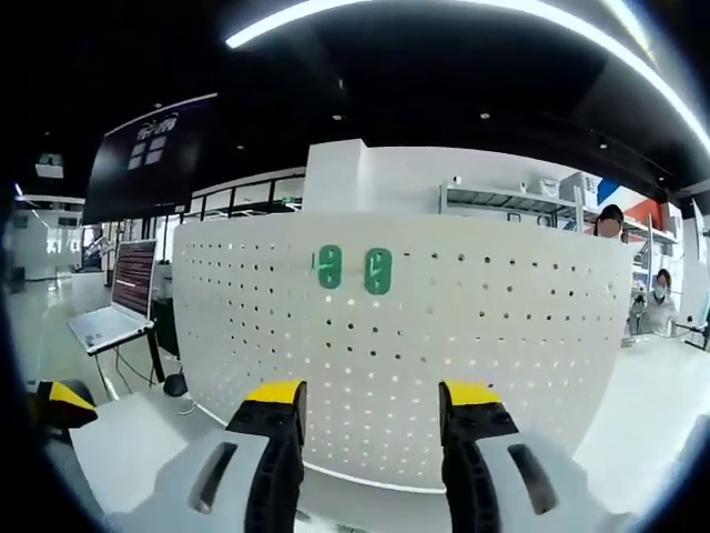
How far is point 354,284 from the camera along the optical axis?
0.763 ft

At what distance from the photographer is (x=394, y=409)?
0.229 metres

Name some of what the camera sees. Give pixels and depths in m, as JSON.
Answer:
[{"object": "white pegboard", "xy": [466, 333], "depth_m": 0.207}]

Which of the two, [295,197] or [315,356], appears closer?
[315,356]

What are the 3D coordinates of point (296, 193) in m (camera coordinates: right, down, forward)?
(-1.151, -1.302, 3.556)

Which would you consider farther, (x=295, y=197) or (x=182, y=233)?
(x=295, y=197)

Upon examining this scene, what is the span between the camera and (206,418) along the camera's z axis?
314 mm

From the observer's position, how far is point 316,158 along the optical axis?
272.4 cm

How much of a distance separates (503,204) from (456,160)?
778mm

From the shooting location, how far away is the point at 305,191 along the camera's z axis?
2768 mm

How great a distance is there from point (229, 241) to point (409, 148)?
2.901 meters

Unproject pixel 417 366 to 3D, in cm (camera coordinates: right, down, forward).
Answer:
(5.1, 9.4, 22.1)

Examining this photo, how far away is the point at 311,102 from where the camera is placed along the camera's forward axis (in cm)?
207.3

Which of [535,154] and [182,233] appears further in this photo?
[535,154]

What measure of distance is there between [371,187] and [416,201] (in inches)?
23.51

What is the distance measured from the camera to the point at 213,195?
4127 millimetres

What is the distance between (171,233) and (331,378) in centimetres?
560.3

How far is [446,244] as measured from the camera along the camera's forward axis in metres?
0.207
